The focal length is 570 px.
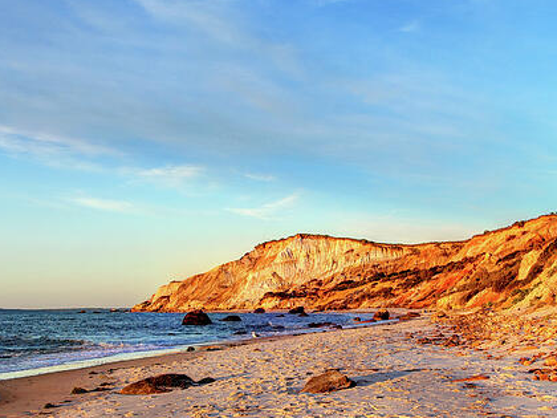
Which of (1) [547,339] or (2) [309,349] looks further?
(2) [309,349]

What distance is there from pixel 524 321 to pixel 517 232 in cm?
4071

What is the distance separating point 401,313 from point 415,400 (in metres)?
39.7

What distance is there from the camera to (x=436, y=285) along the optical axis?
2212 inches

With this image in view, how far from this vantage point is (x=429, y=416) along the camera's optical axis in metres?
6.57

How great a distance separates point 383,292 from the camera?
6881cm

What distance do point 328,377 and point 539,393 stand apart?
3558 millimetres

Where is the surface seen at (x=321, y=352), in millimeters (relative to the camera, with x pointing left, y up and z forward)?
(-1278, -4115, 16123)

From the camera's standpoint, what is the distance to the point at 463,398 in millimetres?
7424

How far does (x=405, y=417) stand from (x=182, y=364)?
408 inches

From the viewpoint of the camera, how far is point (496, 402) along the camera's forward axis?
22.7ft

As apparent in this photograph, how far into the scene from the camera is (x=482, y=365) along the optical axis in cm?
1025

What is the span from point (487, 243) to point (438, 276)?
740cm

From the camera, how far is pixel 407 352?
13.9 m

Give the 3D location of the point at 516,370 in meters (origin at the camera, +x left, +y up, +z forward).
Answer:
(-4.03, -2.74, 9.13)

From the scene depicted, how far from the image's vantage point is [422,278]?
221ft

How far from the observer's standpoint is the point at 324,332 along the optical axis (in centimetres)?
2705

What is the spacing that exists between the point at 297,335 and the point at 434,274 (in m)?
42.5

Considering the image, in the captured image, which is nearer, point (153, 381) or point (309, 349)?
point (153, 381)

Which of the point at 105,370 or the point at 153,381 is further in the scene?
the point at 105,370

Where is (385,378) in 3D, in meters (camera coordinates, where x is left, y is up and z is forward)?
(-1.91, -3.02, 9.85)
